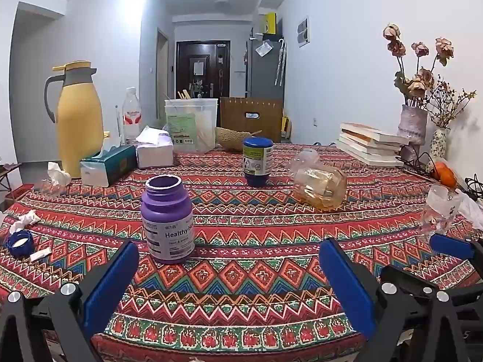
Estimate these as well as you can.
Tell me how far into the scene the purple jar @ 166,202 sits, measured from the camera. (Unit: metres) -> 0.234 metres.
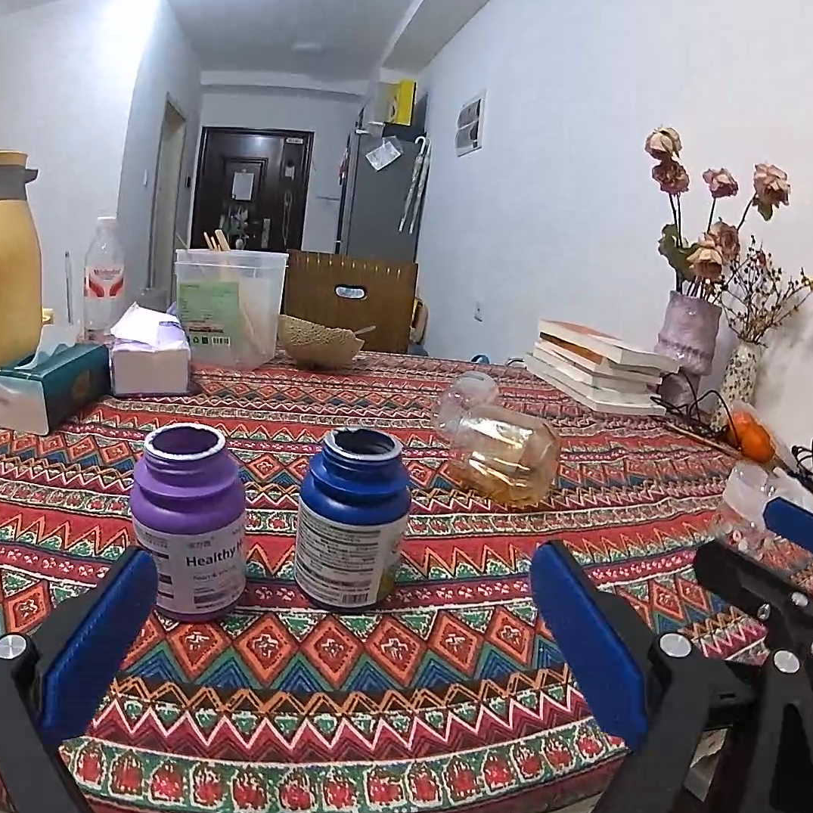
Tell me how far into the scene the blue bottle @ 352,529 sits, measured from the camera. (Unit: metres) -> 0.233 metres.
